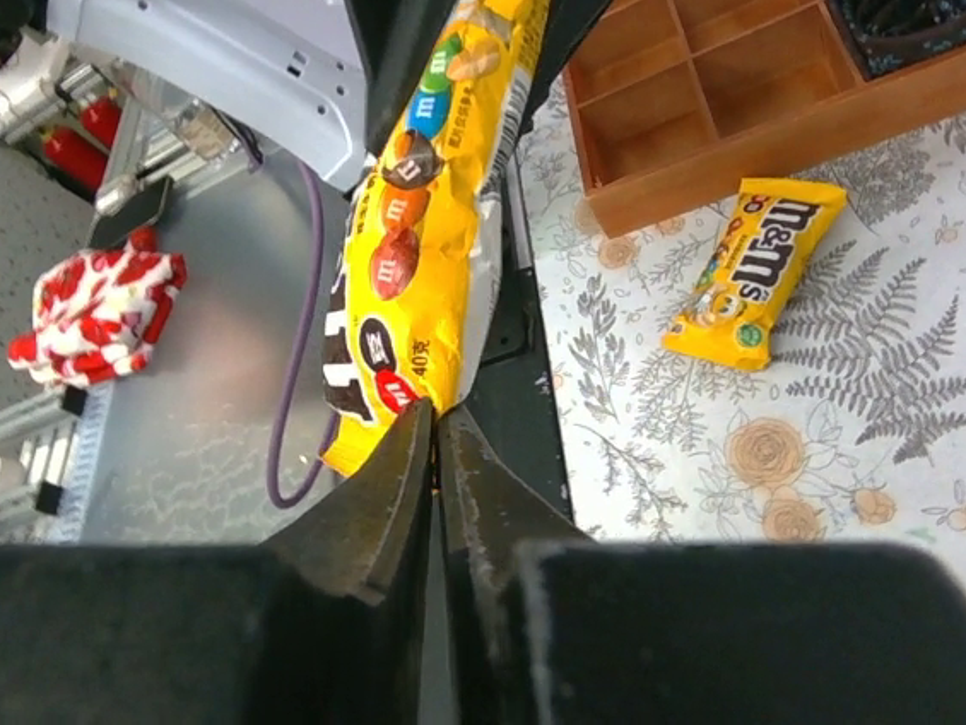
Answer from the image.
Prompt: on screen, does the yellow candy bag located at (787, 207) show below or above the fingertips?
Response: Above.

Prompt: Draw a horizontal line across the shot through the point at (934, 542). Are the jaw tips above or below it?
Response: Above.

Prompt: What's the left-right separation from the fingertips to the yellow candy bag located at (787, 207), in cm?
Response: Right: 20.9 centimeters.

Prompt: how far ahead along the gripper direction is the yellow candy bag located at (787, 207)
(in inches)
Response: ~10.0 inches.

